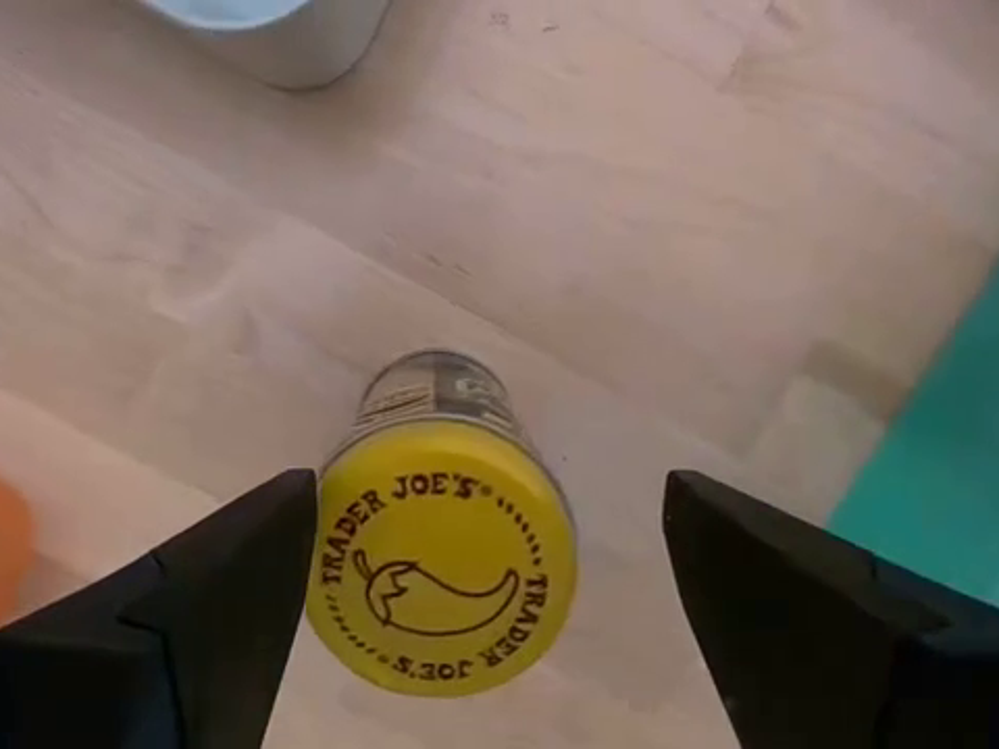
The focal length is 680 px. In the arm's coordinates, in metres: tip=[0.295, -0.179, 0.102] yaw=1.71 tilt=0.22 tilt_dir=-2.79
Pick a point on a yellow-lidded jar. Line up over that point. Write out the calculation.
Yellow-lidded jar: at (440, 550)
Where the gripper would land: (493, 493)
Offset right in the picture ≈ -0.008 m
Offset up in the picture ≈ -0.010 m
Picture right, in the arm's axes = (cos(yaw), sin(yaw)) = (cos(1.71), sin(1.71)) = (-0.139, 0.990)
Picture up, in the arm's axes = (-sin(yaw), cos(yaw)) = (-0.990, -0.139)
Move = offset right × picture right + offset up × picture up = -0.008 × (-0.139, 0.990) + (-0.010) × (-0.990, -0.139) = (0.011, -0.007) m
Target = tip + move = (0.295, -0.179) + (0.011, -0.007) = (0.306, -0.186) m
Distance to move = √(0.011² + (-0.007)²) = 0.013 m
Lined up before the move (within 0.02 m)? 0.013 < 0.02, so yes
